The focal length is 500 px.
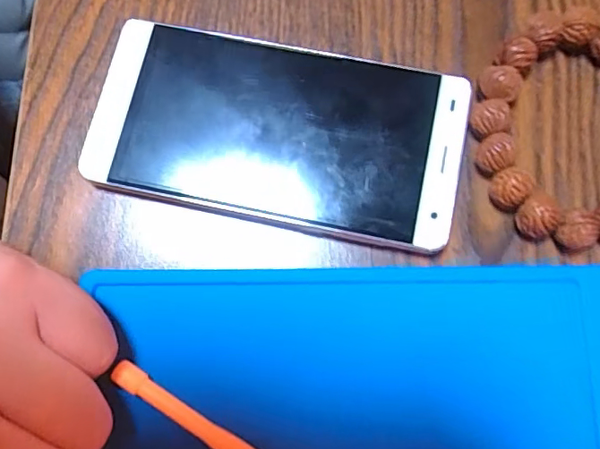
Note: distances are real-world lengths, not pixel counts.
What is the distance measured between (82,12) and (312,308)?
162 mm

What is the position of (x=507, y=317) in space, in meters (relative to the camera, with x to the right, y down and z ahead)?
(0.077, 0.035, 0.188)

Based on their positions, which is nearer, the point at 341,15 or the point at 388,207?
the point at 388,207

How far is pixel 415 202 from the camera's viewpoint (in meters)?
0.19

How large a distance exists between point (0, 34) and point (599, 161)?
19.25 inches

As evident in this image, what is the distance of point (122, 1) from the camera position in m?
0.22

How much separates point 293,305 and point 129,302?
62mm

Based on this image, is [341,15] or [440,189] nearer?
[440,189]

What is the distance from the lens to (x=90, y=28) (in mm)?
217

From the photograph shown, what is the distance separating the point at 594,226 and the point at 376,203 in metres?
0.08

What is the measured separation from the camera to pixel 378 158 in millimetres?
189

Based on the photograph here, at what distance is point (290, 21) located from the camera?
0.702 feet

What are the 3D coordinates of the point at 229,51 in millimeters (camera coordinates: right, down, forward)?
(-29, -70, 205)

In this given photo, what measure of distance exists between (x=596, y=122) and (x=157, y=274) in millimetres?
184

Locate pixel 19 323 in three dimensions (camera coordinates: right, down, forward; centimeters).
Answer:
(-8.4, 3.0, 15.1)

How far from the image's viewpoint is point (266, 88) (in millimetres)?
199

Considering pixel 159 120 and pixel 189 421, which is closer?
pixel 189 421

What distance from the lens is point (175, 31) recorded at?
0.679ft

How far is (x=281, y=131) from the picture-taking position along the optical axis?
19.4cm

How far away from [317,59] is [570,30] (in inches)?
3.93

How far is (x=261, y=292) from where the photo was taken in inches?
7.50
